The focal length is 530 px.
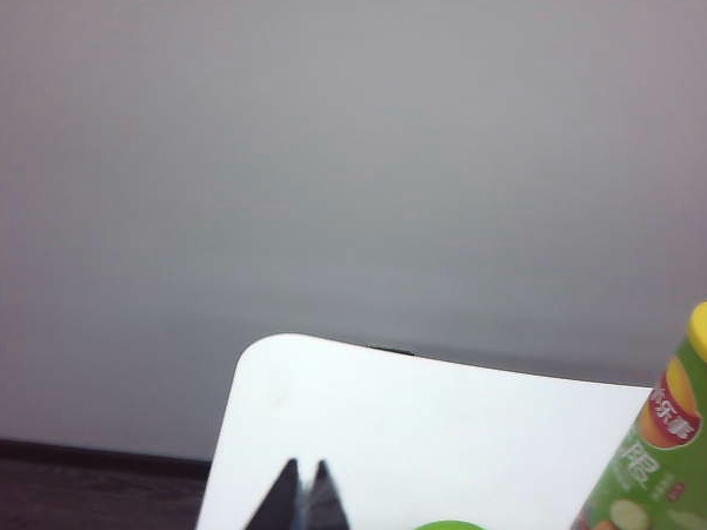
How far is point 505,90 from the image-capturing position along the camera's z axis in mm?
693

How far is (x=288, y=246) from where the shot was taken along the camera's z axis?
0.81 m

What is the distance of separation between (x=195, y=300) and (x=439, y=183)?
42.9 cm

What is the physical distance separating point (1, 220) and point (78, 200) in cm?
12.5

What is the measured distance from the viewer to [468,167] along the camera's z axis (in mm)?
749

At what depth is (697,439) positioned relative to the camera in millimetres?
226

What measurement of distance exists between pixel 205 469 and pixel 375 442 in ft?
2.57

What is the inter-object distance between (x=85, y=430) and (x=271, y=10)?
0.83 m

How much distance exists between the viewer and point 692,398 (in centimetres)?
22.6

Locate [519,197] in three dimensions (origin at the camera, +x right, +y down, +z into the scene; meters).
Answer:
(0.239, -0.098, 0.771)

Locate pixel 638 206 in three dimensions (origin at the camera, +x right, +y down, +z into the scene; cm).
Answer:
(41.3, -8.5, 77.8)

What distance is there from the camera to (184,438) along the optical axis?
1031mm

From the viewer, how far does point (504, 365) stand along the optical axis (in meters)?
0.94

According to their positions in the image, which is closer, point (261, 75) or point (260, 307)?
point (261, 75)

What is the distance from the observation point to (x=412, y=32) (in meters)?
0.66

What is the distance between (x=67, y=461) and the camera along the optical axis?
106.1 cm

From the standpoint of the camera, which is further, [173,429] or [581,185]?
[173,429]

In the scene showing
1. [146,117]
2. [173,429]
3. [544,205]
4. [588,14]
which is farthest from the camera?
[173,429]

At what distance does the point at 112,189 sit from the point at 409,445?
1.906ft

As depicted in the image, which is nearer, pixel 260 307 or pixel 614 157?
pixel 614 157

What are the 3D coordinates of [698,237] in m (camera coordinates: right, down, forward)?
(0.518, -0.042, 0.805)

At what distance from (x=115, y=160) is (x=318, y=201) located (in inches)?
11.16

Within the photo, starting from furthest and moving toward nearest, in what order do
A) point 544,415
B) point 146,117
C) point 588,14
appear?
1. point 146,117
2. point 588,14
3. point 544,415
